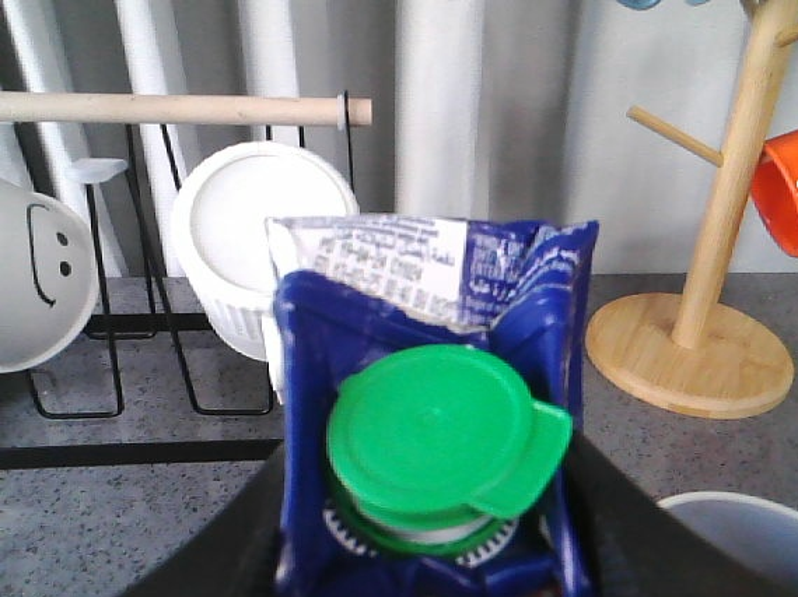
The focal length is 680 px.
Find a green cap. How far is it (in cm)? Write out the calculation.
Location: (443, 441)
Edges: (328, 439), (569, 439)
Size in the image = 569 - 328 = 241 px
Real size ~ 3.2 cm
Distance = focal length * real size / size in the image = 680 * 3.2 / 241 = 9.0 cm
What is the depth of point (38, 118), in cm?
32.7
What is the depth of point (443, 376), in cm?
9.5
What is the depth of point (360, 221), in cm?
10.8
